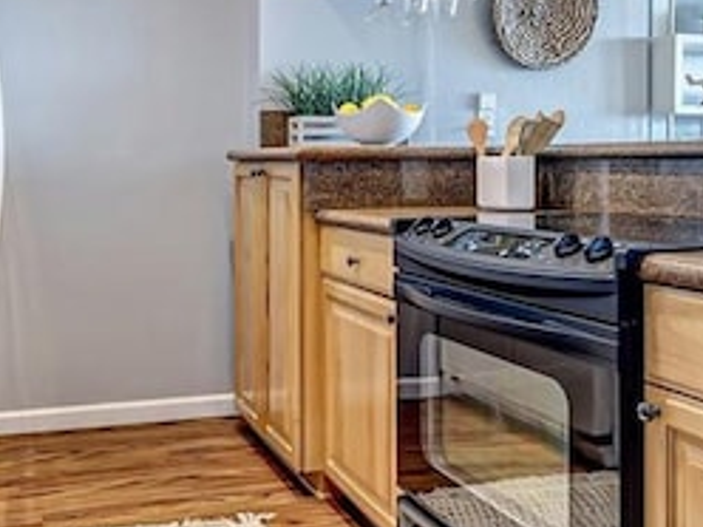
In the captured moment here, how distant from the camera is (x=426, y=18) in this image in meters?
3.49

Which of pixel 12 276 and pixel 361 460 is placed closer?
pixel 361 460

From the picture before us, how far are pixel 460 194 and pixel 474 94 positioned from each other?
81 cm

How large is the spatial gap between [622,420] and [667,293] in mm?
228

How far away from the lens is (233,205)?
3472 millimetres

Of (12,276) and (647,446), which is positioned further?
(12,276)

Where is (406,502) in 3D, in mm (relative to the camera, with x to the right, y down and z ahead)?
(116, 573, 2171)

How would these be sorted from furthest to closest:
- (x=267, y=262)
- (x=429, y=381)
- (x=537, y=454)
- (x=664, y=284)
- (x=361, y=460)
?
(x=267, y=262)
(x=361, y=460)
(x=429, y=381)
(x=537, y=454)
(x=664, y=284)

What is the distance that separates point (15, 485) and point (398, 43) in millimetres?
2252

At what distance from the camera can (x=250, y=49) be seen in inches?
133

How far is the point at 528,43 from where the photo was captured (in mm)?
3592

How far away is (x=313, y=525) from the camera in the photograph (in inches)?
102

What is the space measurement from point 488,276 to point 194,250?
6.47ft

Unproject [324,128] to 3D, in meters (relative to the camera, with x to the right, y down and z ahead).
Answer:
(-0.11, -0.52, 3.14)

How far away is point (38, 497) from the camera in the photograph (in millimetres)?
2677

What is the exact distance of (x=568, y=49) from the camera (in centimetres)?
364

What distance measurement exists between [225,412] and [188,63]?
1491mm

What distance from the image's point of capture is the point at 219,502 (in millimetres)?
2714

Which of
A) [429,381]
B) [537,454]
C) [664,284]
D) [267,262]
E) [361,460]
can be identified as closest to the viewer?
[664,284]

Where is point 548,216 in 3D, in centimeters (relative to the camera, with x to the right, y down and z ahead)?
(51, -14, 233)

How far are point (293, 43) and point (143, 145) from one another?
2.47 ft

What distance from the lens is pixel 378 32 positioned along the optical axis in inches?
137
